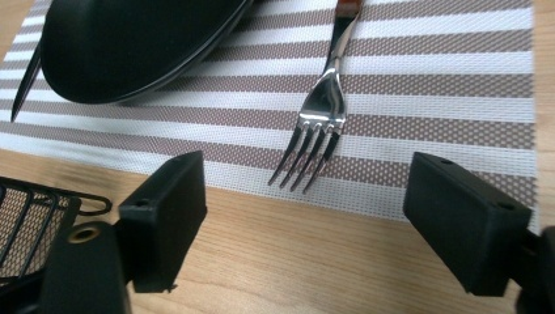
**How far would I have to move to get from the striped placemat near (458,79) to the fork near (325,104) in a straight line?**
6.2 cm.

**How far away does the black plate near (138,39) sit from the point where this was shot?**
21.6 cm.

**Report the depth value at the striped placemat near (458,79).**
13.0 cm.

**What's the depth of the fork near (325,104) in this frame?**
14.8 cm.

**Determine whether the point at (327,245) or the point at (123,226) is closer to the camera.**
The point at (123,226).

